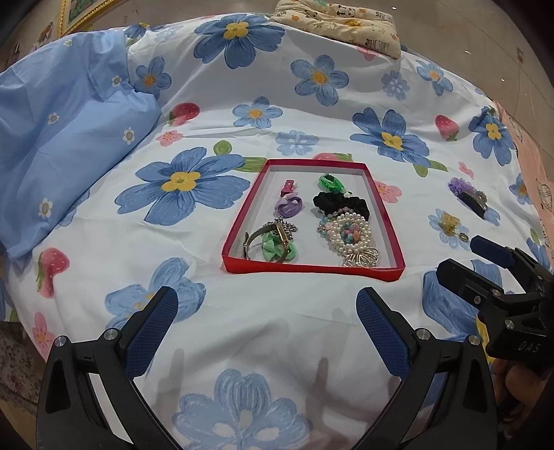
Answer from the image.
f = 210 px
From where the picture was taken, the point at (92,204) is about 35 centimeters away.
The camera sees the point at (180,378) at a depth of 13 centimeters.
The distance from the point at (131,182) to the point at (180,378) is 43 centimeters.
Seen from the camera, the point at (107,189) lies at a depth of 39 centimeters.
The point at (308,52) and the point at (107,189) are 66 centimeters apart.
